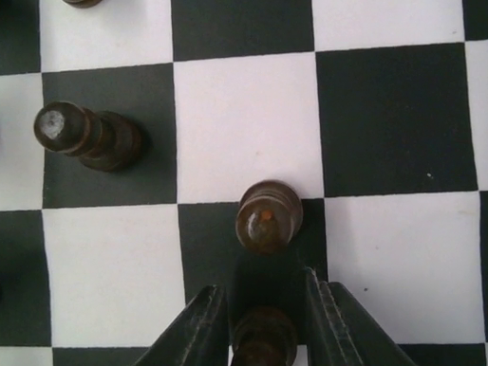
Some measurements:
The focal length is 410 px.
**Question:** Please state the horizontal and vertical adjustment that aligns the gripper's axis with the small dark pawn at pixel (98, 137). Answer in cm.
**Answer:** 3.9 centimeters left, 3.8 centimeters up

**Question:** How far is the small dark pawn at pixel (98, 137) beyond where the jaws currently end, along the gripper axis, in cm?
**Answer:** about 1.1 centimeters

